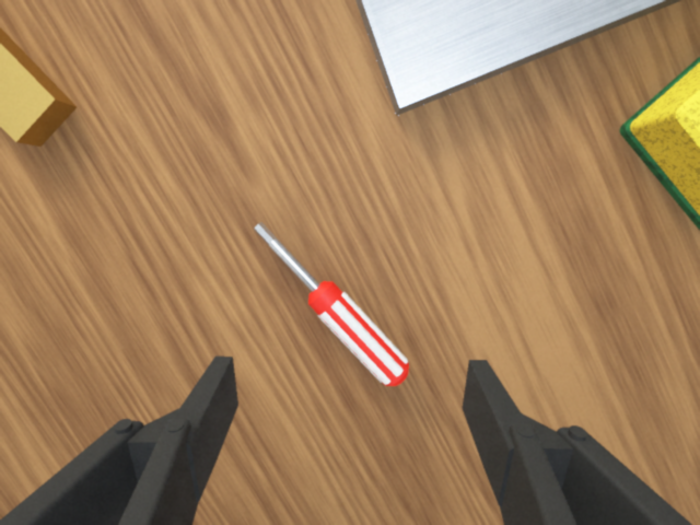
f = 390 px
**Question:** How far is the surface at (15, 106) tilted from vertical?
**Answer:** 90°

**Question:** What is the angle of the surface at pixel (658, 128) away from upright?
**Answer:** 0°

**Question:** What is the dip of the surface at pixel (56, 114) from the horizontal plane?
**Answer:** 90°

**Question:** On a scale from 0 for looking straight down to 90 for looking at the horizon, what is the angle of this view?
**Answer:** 9°

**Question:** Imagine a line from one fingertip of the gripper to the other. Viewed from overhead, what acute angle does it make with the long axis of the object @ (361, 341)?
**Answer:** 47°

